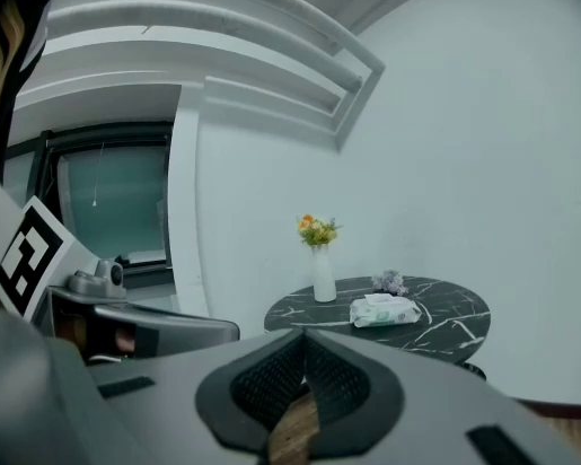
more remote of the pack at [384, 313] and pixel [331, 114] - pixel [331, 114]
more remote of pixel [281, 222] and pixel [209, 195] - pixel [281, 222]
more remote of pixel [193, 164] and pixel [332, 93] - pixel [332, 93]
